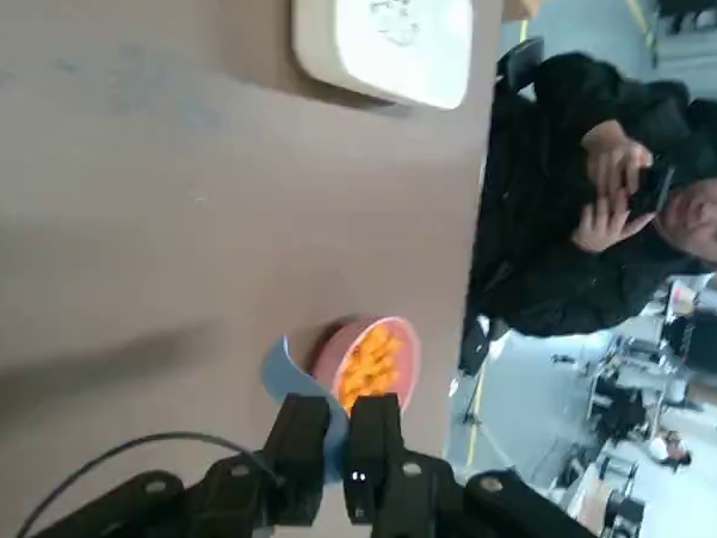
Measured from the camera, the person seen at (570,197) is 92.3 cm away.
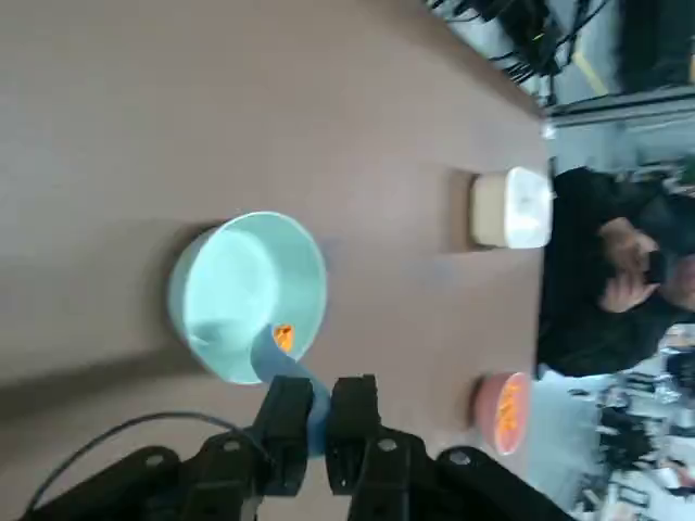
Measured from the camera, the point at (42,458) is 23.6 cm away.
